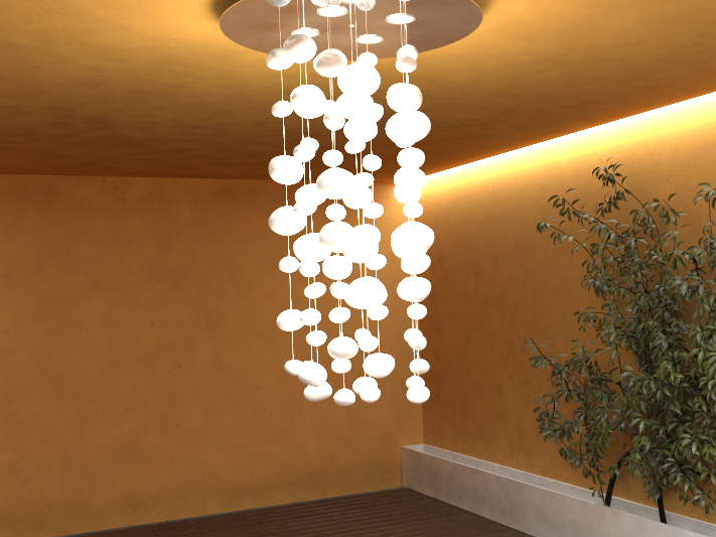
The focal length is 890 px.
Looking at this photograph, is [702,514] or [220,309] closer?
[702,514]

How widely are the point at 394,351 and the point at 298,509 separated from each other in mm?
1805

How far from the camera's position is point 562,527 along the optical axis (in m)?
6.38

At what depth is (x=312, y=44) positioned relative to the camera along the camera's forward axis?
3273mm

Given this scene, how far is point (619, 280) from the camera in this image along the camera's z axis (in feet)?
19.7

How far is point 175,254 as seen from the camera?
26.0 feet

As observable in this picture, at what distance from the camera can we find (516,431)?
24.1ft

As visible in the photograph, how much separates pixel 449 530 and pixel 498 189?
2.83 metres

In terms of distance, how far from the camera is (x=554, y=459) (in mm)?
6870

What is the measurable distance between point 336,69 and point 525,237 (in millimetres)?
4303

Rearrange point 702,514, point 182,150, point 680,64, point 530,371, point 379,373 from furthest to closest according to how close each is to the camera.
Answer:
point 530,371 → point 182,150 → point 702,514 → point 680,64 → point 379,373

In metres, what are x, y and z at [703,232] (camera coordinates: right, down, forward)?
(1.99, -0.21, 5.10)

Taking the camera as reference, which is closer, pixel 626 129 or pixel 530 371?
pixel 626 129

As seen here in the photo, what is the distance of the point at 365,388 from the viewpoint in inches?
130

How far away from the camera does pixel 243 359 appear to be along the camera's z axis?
26.7 feet

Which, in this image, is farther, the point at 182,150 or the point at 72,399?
the point at 72,399

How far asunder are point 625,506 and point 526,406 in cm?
133

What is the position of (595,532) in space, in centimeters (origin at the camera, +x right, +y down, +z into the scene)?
(164, 182, 604)

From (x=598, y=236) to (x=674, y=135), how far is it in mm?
804

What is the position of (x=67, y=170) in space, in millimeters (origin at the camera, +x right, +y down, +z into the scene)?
(-2339, -785, 7326)

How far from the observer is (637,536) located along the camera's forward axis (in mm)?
5654

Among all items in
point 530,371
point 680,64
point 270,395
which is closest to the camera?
point 680,64

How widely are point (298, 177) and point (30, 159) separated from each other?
3.99 m
